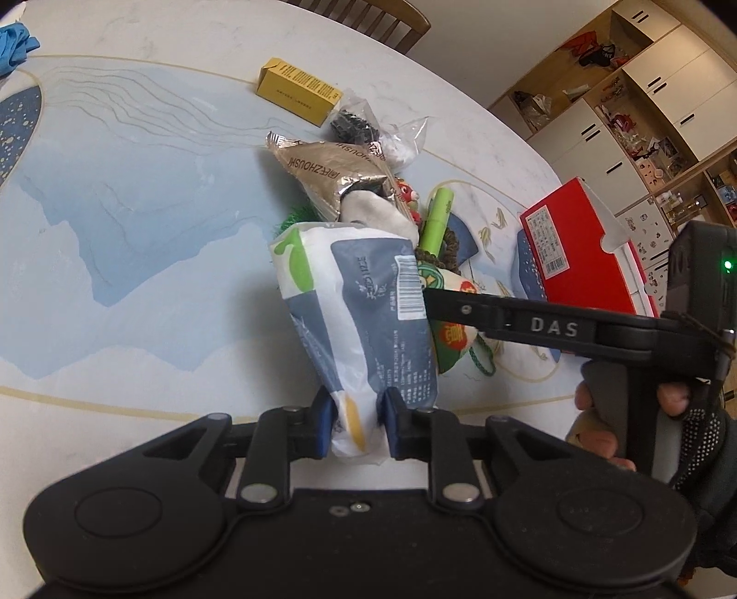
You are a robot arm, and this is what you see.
The surface at (393, 244) is it farther from camera than the surface at (304, 368)? Yes or no? no
The surface at (534, 214) is it farther from camera than the surface at (423, 323)? Yes or no? yes
The surface at (119, 336) is it farther from camera than the surface at (284, 363)? Yes or no? no
the camera and the surface at (420, 313) less than 10 inches apart? Yes or no? yes
Calculate the distance from the surface at (534, 214) to the surface at (420, 313). Use a full sentence. The estimated distance from the surface at (420, 313) to the surface at (534, 214) is 14.1 inches.
